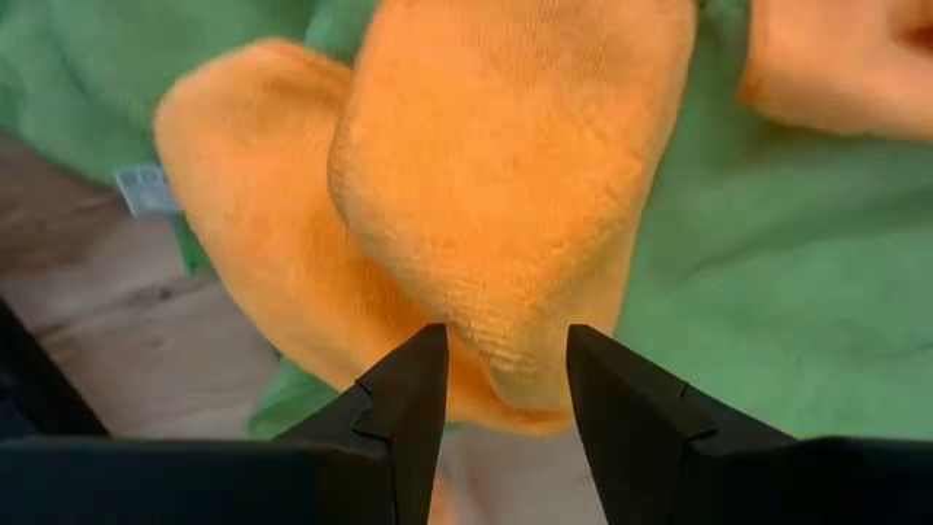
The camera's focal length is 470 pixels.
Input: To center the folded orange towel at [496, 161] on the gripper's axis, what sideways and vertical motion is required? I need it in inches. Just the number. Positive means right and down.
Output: -0.1, -1.6
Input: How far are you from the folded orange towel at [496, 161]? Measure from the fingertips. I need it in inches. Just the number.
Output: 1.8
